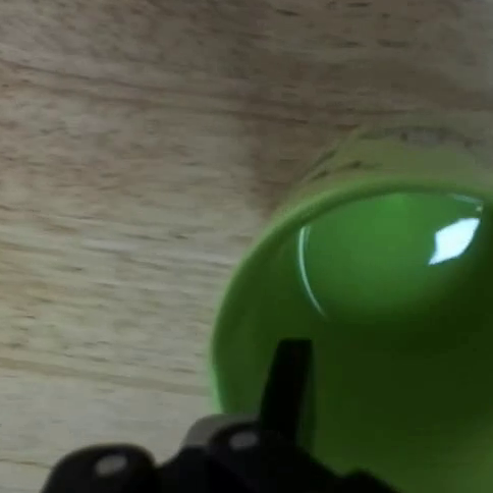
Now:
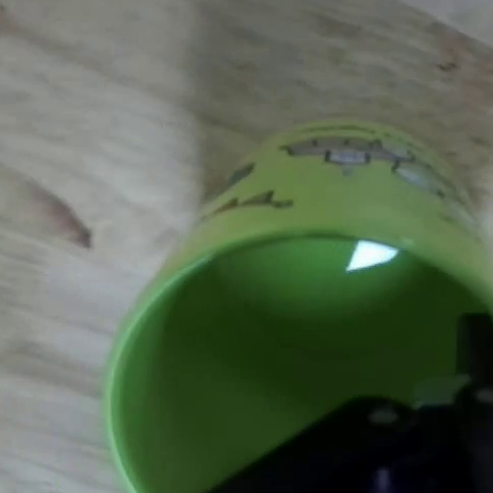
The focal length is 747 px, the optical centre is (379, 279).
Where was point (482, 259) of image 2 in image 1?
moved
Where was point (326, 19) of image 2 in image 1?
out of view
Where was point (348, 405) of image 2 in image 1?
on the gripper
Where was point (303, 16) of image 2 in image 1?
out of view
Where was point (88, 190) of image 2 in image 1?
out of view
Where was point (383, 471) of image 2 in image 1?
on the gripper
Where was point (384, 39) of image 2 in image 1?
out of view
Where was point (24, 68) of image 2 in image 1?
out of view
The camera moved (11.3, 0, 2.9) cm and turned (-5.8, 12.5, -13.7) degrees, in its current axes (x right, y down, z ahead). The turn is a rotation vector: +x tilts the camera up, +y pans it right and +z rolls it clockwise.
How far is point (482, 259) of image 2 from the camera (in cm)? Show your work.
Match in image 1: it moved, so can't triangulate
Depth ≈ 15.6 cm
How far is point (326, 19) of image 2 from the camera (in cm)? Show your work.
Match in image 1: out of view, so can't triangulate
Depth ≈ 20.4 cm
